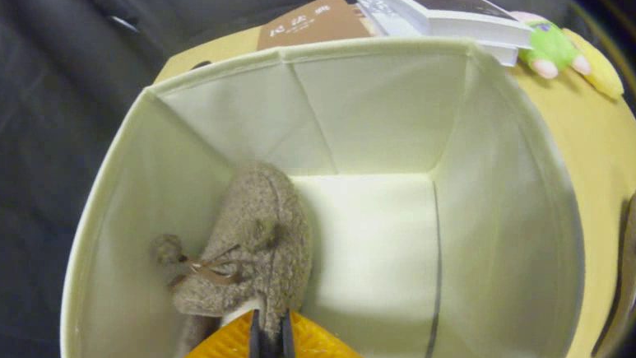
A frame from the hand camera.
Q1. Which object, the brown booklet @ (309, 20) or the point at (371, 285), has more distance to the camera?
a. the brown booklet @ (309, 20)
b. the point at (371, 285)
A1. a

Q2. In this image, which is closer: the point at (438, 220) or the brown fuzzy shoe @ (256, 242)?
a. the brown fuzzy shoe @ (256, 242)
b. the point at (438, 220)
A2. a

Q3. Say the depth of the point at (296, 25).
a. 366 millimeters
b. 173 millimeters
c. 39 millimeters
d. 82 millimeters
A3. a

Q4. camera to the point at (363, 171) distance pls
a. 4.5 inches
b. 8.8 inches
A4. b

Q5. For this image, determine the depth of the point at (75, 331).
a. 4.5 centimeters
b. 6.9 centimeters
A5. b

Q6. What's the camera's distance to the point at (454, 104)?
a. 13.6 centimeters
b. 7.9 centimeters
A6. a

